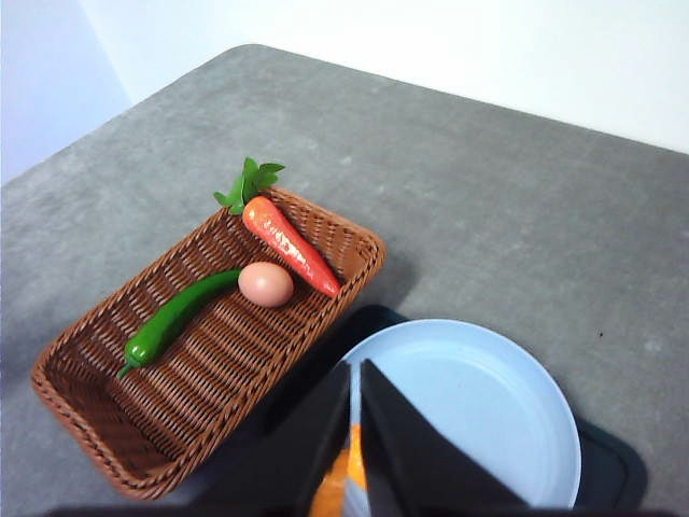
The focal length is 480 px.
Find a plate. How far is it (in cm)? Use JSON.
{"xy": [489, 397], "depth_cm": 40.0}
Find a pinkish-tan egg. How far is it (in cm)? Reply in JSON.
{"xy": [266, 285], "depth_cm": 46.7}
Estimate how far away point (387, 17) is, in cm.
73.3
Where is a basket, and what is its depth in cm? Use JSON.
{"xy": [146, 425], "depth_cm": 42.8}
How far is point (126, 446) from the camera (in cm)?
38.1
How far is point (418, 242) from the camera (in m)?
0.55
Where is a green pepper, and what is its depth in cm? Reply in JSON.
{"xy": [168, 322], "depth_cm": 46.5}
